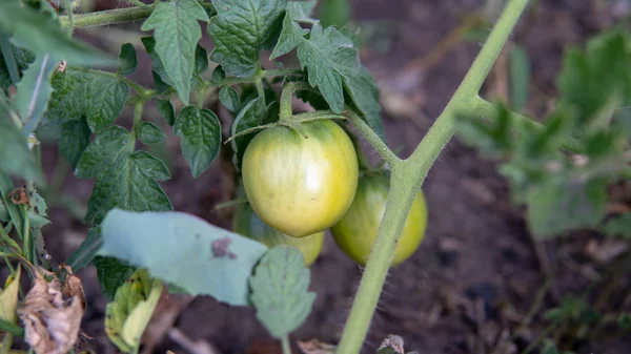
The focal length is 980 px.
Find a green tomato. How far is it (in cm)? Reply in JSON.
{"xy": [301, 177], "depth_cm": 47.7}
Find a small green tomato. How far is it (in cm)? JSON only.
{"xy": [370, 221], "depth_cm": 54.0}
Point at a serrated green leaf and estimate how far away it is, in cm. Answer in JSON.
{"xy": [184, 251], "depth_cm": 43.6}
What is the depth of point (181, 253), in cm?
43.5
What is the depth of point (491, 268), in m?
0.73
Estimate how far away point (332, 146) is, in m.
0.49
